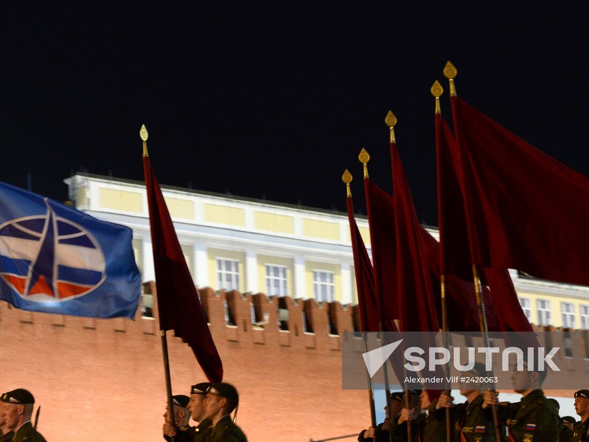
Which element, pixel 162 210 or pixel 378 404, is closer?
pixel 162 210

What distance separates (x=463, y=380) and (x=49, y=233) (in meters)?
3.23

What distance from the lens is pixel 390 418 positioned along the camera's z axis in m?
8.77

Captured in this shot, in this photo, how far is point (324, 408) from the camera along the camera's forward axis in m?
19.2

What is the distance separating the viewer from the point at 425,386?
8.39 m

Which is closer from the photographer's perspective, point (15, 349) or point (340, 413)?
point (15, 349)

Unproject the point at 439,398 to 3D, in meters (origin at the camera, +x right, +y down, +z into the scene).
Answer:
(0.92, 1.12, 7.48)

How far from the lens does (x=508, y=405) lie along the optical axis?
7248mm

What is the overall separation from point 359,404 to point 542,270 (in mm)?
12991

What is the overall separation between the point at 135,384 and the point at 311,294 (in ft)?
28.9

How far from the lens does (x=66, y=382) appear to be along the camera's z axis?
16385 millimetres

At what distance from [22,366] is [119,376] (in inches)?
58.7

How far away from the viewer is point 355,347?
65.3 ft

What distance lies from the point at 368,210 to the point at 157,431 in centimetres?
847

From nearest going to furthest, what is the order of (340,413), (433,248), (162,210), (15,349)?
(162,210), (433,248), (15,349), (340,413)

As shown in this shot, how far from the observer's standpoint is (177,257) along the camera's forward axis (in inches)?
335

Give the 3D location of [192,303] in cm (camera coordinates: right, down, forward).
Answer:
(-73, 59, 847)

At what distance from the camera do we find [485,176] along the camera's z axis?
7.30 m

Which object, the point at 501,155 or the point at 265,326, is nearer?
the point at 501,155

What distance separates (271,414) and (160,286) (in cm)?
1039

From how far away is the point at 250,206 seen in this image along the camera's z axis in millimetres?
24957

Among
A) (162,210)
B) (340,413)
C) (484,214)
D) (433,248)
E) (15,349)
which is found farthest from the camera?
(340,413)

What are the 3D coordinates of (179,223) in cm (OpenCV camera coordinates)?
(-228, 5, 2361)
